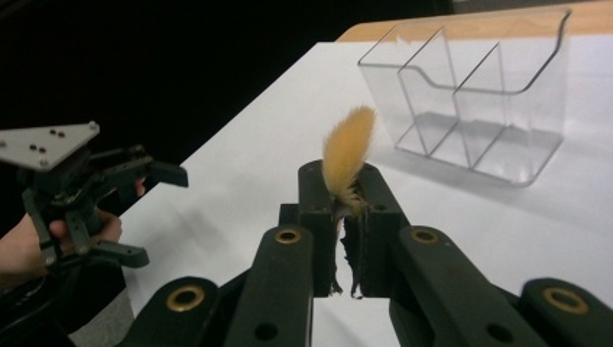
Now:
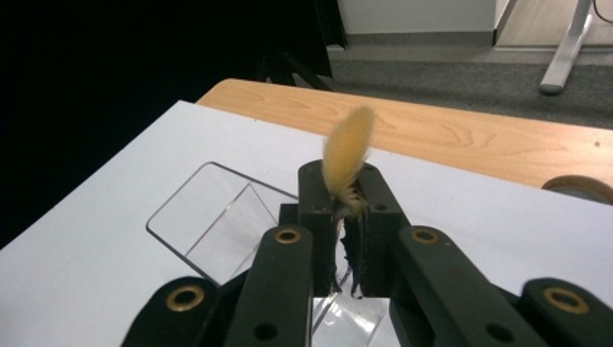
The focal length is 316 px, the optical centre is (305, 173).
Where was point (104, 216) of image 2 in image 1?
[272, 122]
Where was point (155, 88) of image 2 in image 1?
[275, 58]
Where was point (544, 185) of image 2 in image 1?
out of view
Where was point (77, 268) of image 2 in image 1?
[258, 154]
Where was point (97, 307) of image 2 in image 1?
[282, 172]
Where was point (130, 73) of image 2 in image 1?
[257, 43]
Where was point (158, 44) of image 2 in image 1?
[279, 17]
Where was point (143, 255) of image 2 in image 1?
[313, 139]
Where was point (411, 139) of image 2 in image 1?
[571, 31]
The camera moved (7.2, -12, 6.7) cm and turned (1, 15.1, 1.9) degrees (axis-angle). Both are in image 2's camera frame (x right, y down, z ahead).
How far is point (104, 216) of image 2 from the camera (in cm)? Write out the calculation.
Match in image 1: (272, 122)
Lens distortion: small
Without the rotation = (272, 122) rotated by (-1, -15.1, -1.9) degrees = (182, 127)
Disparity in y = 127 - 216 = -89 px
Pixels from centre = 127 - 173 = -46 px
Depth = (focal length * move down - pixels from centre * move ahead) / disparity = (316 * (-12) - (-46) * 6.7) / (-89) = (-3792 - (-308.2)) / (-89) = -3483.8 / (-89) = 39.1 cm
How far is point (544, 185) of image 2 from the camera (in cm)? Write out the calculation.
Match in image 1: out of view, so can't triangulate
Depth by eye ≈ 26.2 cm
